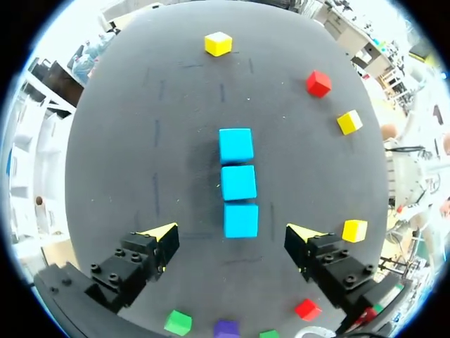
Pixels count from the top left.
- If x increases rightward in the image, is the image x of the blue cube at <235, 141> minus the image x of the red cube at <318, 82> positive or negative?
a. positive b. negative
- b.
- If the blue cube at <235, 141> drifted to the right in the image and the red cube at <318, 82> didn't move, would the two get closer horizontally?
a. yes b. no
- a.
